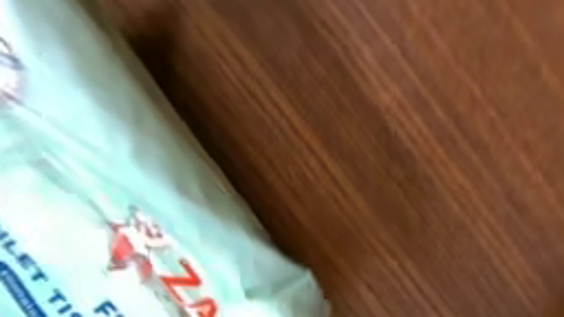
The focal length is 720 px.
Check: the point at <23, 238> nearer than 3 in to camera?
No
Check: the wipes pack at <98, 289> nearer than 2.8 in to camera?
No
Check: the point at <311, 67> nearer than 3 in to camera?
No
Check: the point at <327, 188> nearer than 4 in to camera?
No
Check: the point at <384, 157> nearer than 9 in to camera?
Yes
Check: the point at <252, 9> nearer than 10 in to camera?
Yes
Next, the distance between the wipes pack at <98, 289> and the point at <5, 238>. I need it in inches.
0.6 in
